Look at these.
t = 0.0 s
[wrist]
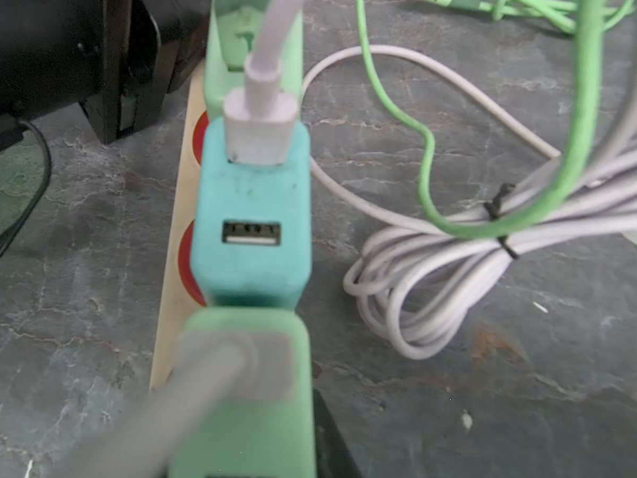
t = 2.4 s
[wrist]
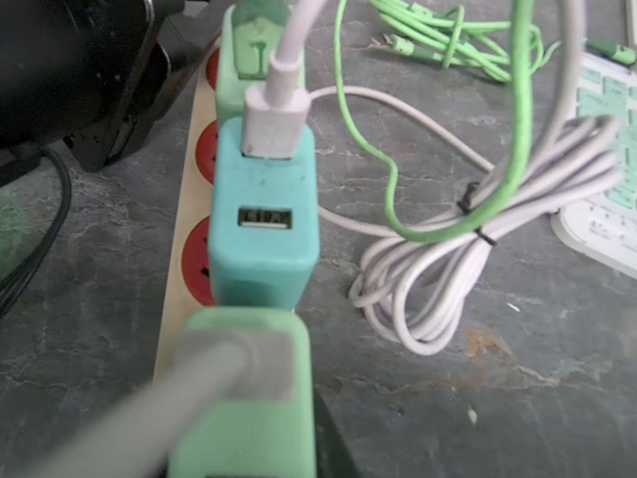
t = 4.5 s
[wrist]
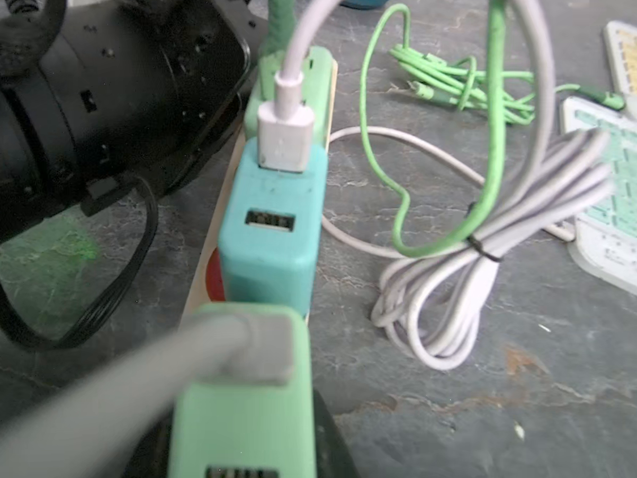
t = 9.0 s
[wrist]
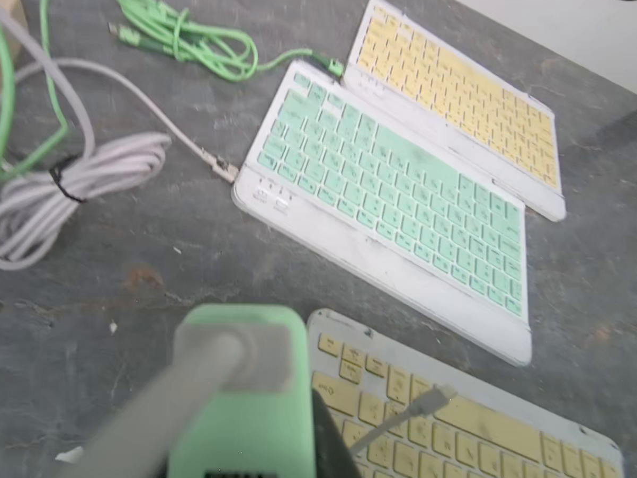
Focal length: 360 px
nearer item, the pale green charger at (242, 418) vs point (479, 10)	The pale green charger at (242, 418).
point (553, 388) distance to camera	0.313 meters.
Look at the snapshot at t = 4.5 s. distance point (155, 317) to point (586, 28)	0.461 meters.
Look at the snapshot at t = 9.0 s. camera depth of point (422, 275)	0.282 meters.
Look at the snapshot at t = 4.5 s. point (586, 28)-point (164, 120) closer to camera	Point (164, 120).
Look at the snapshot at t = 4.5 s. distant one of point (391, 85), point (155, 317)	Point (391, 85).
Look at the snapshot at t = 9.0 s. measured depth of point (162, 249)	0.198 meters.
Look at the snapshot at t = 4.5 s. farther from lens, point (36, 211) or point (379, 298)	Point (379, 298).
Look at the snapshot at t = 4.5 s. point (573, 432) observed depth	0.189 meters.
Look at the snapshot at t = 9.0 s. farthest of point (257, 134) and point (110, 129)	Point (257, 134).
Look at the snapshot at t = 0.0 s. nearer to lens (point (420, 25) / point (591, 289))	Point (591, 289).
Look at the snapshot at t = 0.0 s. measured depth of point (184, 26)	0.100 meters.
